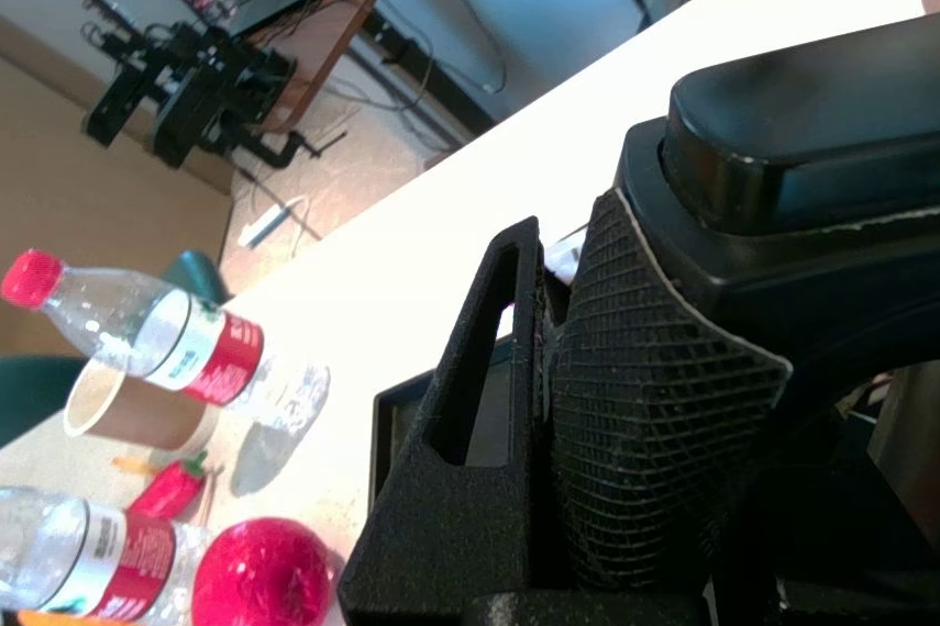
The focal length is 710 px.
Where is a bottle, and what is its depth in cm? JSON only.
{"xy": [22, 549], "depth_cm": 39.1}
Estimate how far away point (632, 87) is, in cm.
48.4
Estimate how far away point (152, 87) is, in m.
1.26
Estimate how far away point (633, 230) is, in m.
0.06
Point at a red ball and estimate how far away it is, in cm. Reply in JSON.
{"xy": [262, 595], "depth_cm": 39.1}
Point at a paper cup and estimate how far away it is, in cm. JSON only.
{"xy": [120, 409], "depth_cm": 54.3}
